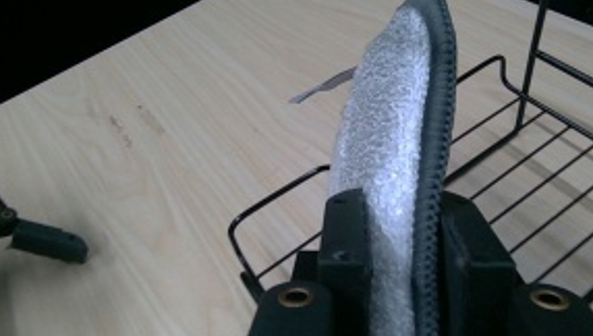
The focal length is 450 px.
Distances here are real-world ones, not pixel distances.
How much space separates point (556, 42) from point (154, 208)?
1.073ft

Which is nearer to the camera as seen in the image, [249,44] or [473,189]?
[473,189]

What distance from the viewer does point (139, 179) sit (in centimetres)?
34.9

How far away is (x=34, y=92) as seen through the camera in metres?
0.468

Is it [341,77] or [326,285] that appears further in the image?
[341,77]

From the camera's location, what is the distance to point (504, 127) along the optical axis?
29.4 cm

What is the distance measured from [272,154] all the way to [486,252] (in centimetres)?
26.5

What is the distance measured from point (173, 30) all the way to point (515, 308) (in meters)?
0.474

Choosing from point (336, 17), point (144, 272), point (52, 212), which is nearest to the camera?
point (144, 272)

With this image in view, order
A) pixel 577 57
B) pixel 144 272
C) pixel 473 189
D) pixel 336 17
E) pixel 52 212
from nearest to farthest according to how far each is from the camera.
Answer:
1. pixel 473 189
2. pixel 144 272
3. pixel 577 57
4. pixel 52 212
5. pixel 336 17

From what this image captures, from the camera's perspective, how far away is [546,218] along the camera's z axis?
243 millimetres

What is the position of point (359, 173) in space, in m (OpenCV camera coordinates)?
(0.016, 0.001, 0.108)

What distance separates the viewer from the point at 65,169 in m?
0.379

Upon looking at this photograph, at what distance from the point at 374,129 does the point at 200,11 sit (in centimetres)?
43.0

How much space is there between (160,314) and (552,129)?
0.893 ft

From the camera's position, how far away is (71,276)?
306 millimetres

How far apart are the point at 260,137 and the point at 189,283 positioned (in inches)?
4.71

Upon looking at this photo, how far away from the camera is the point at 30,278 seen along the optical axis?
1.029 feet

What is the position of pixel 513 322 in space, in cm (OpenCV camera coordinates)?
(3.2, 2.3, 6.2)

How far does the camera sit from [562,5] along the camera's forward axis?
1.084 meters

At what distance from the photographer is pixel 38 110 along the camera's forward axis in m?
0.445

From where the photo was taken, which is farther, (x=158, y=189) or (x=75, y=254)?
(x=158, y=189)

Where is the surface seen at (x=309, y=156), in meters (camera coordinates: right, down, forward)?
(0.011, -0.008, 0.320)
